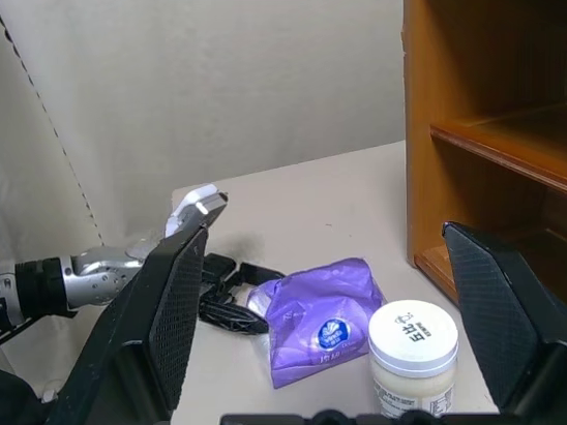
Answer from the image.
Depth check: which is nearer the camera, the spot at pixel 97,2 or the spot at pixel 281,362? the spot at pixel 281,362
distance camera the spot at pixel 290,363 ~30.6 centimeters
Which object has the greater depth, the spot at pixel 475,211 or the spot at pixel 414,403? the spot at pixel 475,211
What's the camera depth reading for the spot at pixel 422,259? ~40.0 centimeters
